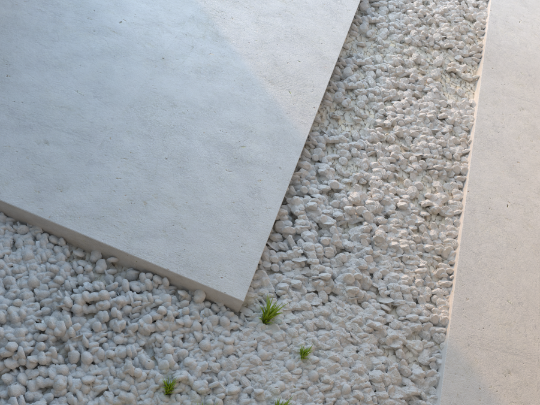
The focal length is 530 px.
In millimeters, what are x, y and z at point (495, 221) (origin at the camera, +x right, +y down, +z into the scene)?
(1081, 96, 2573)

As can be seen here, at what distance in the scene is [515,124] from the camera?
120 inches

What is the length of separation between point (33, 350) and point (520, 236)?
7.16 feet

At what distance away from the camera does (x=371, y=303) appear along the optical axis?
215 centimetres

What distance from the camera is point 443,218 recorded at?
2572mm

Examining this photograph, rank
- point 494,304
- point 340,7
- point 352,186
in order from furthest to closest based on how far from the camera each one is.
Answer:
point 340,7 → point 352,186 → point 494,304

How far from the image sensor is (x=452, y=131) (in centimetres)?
296

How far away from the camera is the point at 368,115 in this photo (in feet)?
9.39

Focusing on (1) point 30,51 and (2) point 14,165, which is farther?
(1) point 30,51

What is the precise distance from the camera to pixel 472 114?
306 cm

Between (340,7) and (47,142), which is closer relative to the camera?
(47,142)

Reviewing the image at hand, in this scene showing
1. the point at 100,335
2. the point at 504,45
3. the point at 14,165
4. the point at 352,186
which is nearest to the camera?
the point at 100,335

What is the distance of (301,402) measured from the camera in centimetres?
184

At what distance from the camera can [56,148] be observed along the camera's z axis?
2091 mm

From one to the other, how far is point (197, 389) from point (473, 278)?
1320mm

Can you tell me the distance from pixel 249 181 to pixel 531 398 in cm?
143

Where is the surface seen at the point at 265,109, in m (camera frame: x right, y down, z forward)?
(-0.02, -0.43, 2.52)

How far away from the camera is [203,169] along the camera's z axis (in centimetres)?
222

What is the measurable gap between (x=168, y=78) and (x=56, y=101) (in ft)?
1.69

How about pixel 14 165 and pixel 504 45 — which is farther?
pixel 504 45

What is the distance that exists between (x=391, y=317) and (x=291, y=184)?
747 mm

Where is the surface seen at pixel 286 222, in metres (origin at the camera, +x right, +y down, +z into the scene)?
(0.07, 0.09, 2.25)

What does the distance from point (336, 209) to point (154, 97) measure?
95 cm
